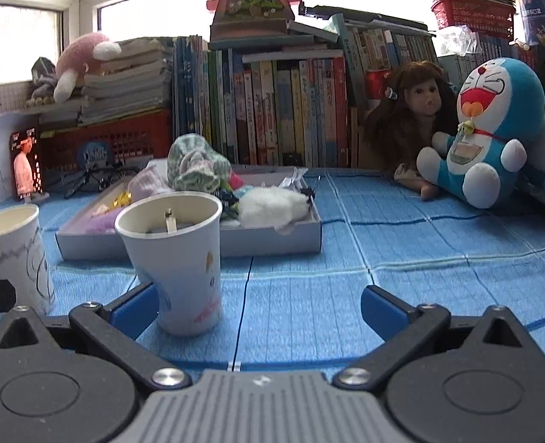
Prompt: Is it more than 60 in from the camera to the spot at <245, 119>?
Response: Nope.

Prompt: Which is closer to where the photo was taken from, the spot at <80, 403> or the spot at <159, 349>?
Response: spot at <80, 403>

Prompt: Range to the spot at <67, 29>? Answer in inches. Just the number.
Response: 26.3

Prompt: please estimate depth for the spot at <451, 425>
Answer in inches. Just the number.
Response: 1.5

